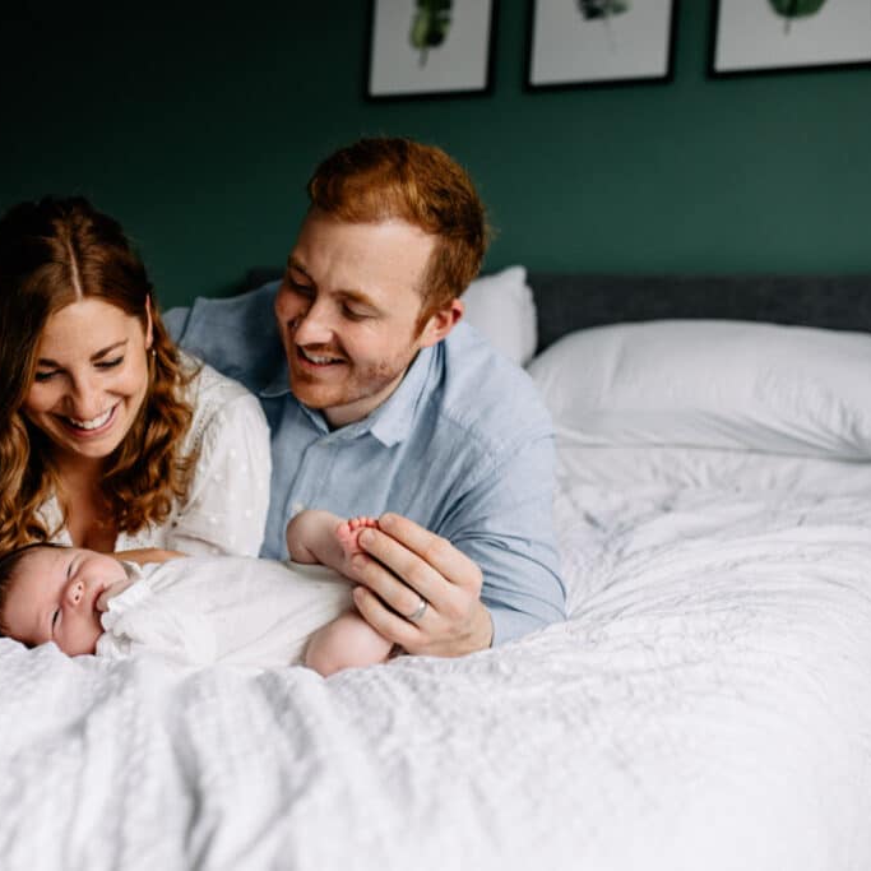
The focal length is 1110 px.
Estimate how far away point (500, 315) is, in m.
2.863
